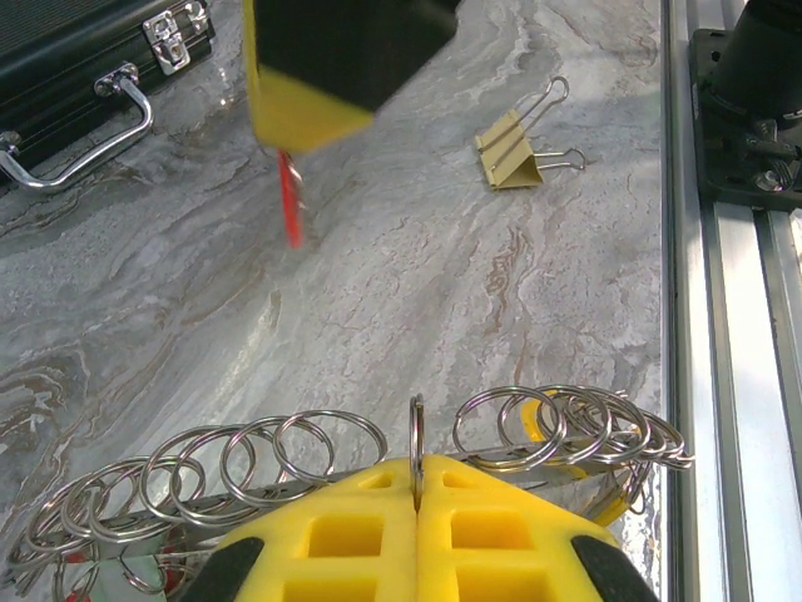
lateral correction for the yellowish binder clip located at (x=508, y=157): right 58 millimetres
tool tip to the black case located at (x=59, y=44) along axis: 291 millimetres
forward distance from the fingertips along the tool axis to the yellowish binder clip located at (x=508, y=157): 244 millimetres
the black case located at (x=59, y=44) lateral offset from the gripper axis: left 234 millimetres
Wrist image vertical direction from the gripper axis for the black case located at (x=59, y=44): up
Wrist-cam up/down from the tool axis toward the yellowish binder clip located at (x=508, y=157): up
